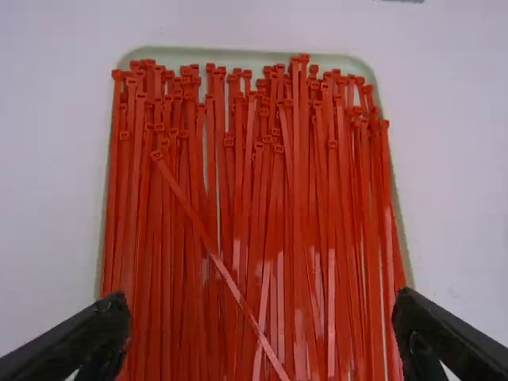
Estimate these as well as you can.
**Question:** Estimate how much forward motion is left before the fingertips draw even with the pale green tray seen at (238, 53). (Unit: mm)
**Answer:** 283 mm or so.

